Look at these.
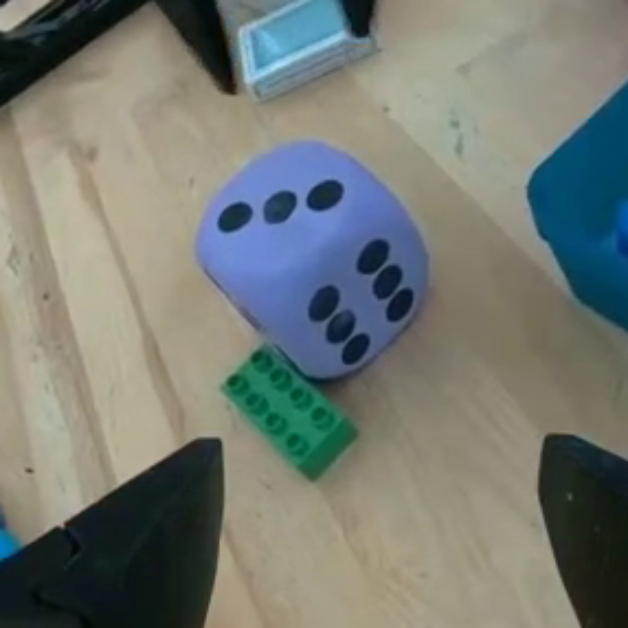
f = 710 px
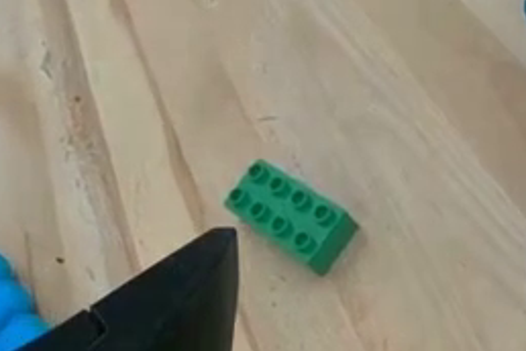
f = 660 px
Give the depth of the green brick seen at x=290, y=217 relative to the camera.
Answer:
Close to 32.4 centimetres.
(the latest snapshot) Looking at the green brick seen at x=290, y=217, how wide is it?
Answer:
That'd be about 3.3 centimetres.
